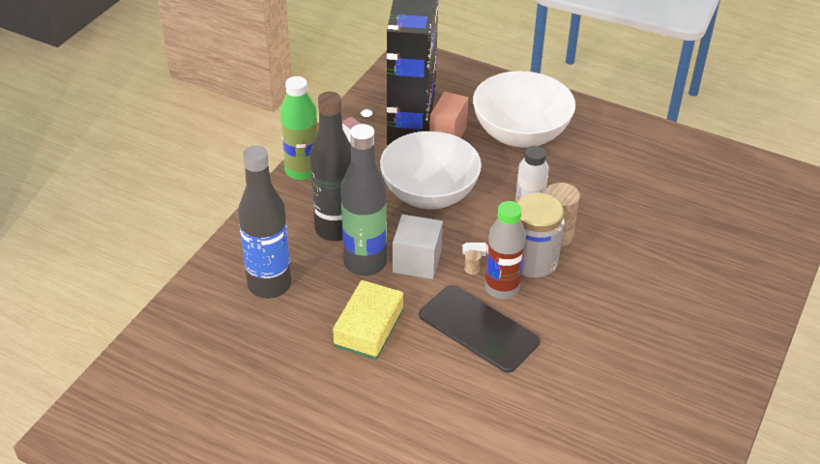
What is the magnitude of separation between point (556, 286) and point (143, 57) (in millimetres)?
2206

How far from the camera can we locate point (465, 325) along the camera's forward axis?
1.48 metres

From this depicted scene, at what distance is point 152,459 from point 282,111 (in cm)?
54.4

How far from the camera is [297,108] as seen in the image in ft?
5.28

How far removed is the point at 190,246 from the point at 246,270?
1363mm

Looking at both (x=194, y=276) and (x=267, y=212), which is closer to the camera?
(x=267, y=212)

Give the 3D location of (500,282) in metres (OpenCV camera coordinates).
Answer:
(0.121, 0.068, 1.501)

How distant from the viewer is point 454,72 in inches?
74.56

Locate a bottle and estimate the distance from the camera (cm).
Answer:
[532,172], 160.4 cm

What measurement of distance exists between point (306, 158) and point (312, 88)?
1.68 metres

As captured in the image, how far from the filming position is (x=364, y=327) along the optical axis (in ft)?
4.71

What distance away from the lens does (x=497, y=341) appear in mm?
1458

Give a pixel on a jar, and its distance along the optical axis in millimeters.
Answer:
(541, 233), 1491 millimeters

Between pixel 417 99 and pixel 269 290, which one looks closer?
pixel 269 290

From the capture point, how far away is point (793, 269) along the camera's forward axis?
157.0cm

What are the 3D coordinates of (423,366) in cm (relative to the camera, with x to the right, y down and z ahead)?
(1.7, 17.2, 143.7)

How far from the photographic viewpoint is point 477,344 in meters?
1.45

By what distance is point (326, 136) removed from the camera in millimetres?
1485

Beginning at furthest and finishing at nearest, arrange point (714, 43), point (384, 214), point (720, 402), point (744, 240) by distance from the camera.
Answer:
point (714, 43), point (744, 240), point (384, 214), point (720, 402)
